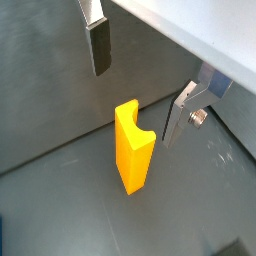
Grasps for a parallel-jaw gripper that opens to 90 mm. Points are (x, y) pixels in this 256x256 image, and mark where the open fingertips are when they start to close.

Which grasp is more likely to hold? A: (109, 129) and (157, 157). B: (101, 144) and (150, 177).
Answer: A

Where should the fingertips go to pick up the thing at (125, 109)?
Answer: [[106, 162], [152, 125]]

